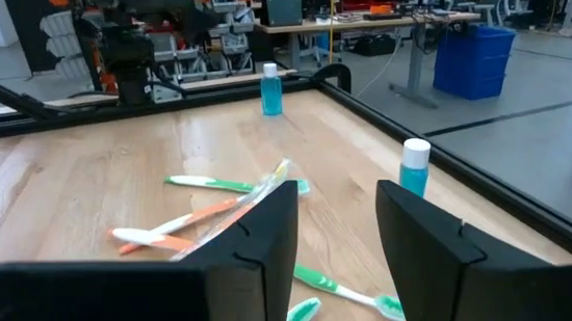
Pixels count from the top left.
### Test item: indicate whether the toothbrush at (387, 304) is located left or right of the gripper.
right

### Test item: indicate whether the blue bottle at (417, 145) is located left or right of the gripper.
right

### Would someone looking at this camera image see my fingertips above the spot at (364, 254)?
yes

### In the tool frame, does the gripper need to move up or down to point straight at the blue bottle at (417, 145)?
down

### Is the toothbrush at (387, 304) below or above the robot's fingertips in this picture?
below

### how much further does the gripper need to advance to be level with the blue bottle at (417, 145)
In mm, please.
around 181 millimetres

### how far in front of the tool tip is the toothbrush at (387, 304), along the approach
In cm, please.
around 9.1 centimetres

